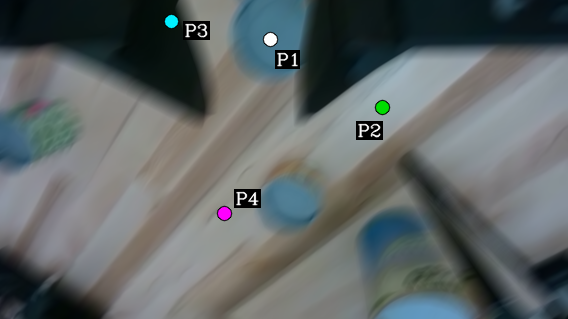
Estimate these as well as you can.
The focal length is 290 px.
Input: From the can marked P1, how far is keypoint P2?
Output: Close to 130 mm.
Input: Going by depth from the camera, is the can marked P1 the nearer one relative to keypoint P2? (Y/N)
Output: Y.
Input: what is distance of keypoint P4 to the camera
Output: 361 mm.
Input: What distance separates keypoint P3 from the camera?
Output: I'd estimate 77 mm.
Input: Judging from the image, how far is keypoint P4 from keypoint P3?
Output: I'd say 306 mm.
